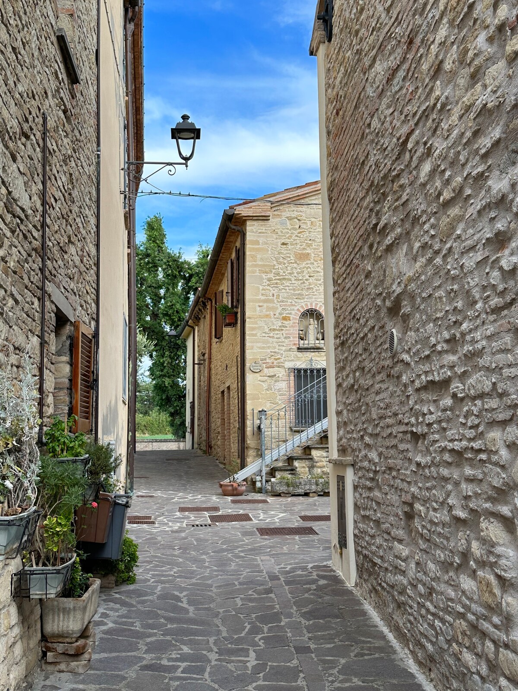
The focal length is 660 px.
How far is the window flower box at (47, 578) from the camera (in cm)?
334.4
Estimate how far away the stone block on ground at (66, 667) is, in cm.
378.1
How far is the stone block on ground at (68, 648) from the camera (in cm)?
380.7
